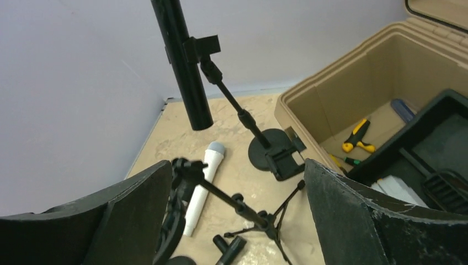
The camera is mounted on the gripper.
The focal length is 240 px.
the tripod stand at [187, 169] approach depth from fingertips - 5.7cm
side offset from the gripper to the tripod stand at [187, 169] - 4.8cm left
